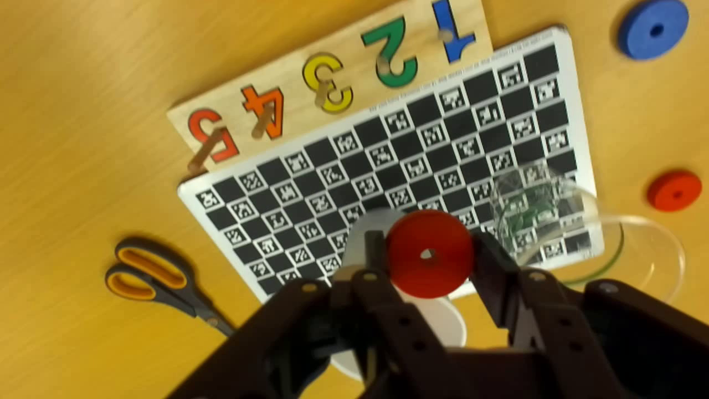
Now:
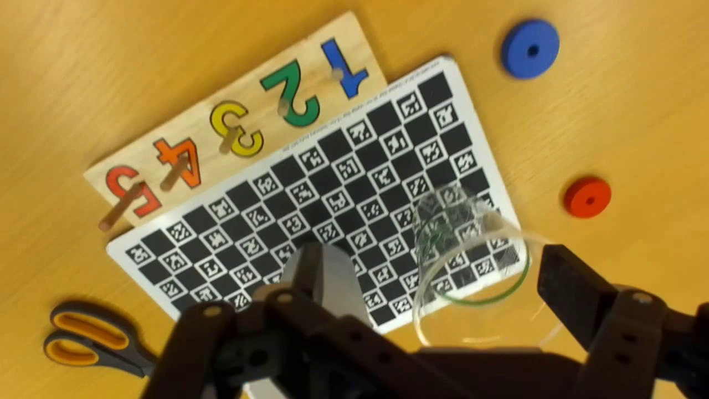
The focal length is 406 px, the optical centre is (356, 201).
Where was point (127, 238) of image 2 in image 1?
[199, 182]
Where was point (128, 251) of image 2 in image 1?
[198, 195]
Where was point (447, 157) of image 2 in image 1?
[539, 134]
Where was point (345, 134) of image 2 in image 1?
[437, 100]
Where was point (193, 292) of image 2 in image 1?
[255, 242]
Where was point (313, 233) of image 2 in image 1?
[385, 196]
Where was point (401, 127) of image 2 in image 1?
[497, 98]
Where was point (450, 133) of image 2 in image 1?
[547, 110]
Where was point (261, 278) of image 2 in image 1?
[325, 235]
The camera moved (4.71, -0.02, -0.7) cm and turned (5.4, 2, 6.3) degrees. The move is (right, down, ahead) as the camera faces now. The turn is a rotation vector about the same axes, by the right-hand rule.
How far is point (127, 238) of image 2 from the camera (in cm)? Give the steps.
In image 1: (199, 182)
Lens distortion: small
Corrected for the turn = (199, 182) rotated by (-5.4, -2, -6.3) degrees = (183, 239)
Disparity in x = 183 - 127 = 56 px
Pixels from centre = 183 - 356 = -173 px
Depth = (focal length × move right - pixels from centre × move ahead) / disparity = (406 × 4.71 - (-173) × (-0.7)) / 56 = (1912.26 - 121.1) / 56 = 1791.16 / 56 = 32.0 cm
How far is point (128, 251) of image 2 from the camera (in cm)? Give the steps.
In image 1: (198, 195)
Lens distortion: small
Corrected for the turn = (198, 195) rotated by (-5.4, -2, -6.3) degrees = (183, 252)
Disparity in x = 183 - 128 = 55 px
Pixels from centre = 183 - 356 = -173 px
Depth = (focal length × move right - pixels from centre × move ahead) / disparity = (406 × 4.71 - (-173) × (-0.7)) / 55 = (1912.26 - 121.1) / 55 = 1791.16 / 55 = 32.6 cm
